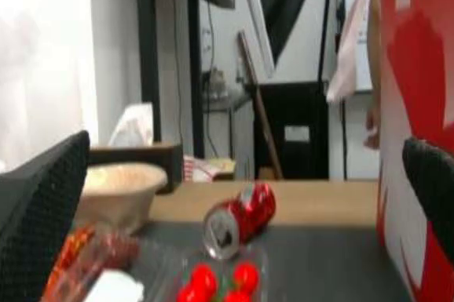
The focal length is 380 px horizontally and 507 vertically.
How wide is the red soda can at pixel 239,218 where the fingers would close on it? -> Approx. 67 millimetres.
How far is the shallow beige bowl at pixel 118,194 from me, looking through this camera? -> Approx. 545 millimetres.
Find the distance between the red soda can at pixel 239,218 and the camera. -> Approx. 514 millimetres.
